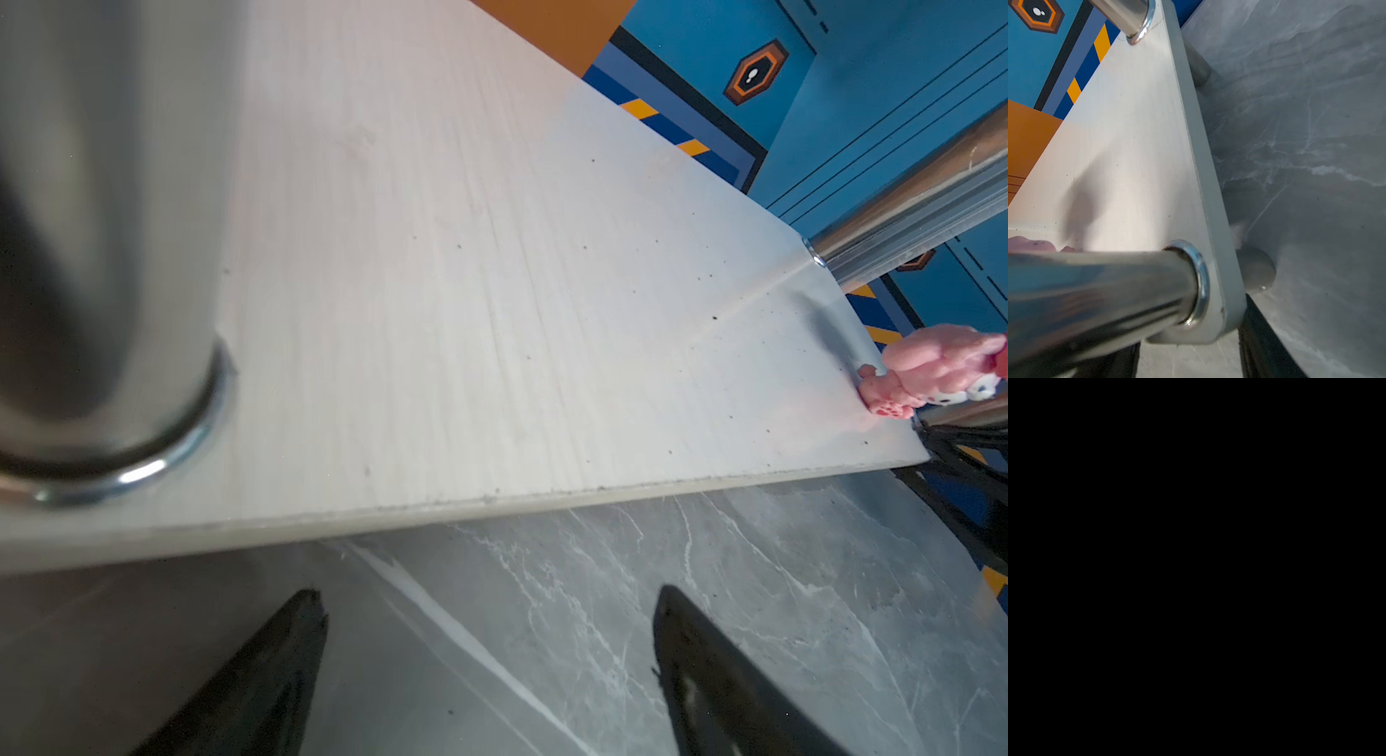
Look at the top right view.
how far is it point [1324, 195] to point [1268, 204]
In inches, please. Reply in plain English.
Taking depth into account, point [1324, 195] and point [1268, 204] are 1.2 inches apart.
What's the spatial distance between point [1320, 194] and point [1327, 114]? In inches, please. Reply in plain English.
From point [1320, 194] to point [1327, 114] it is 1.7 inches.
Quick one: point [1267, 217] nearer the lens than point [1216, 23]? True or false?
true
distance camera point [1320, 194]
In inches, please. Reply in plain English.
The z-distance from the camera to point [1320, 194] is 4.6 inches.
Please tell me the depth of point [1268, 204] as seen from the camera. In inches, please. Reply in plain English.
In camera coordinates, point [1268, 204] has a depth of 5.3 inches.
